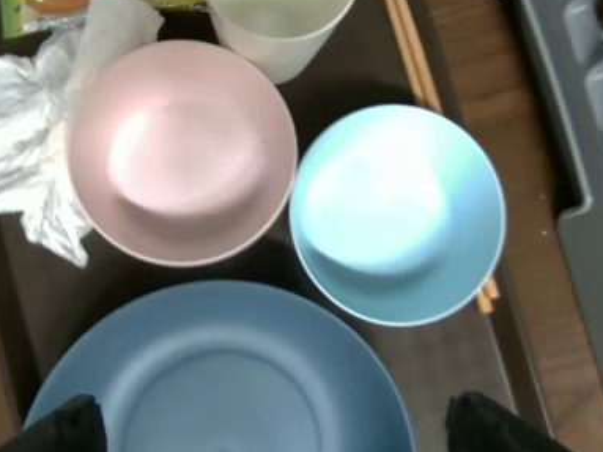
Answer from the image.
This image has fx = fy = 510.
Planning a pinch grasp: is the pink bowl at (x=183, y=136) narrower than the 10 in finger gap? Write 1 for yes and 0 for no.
1
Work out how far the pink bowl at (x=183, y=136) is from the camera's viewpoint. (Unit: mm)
313 mm
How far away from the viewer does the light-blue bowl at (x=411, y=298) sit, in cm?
29.9 cm
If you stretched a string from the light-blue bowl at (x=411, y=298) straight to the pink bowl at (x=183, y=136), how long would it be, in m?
0.168 m
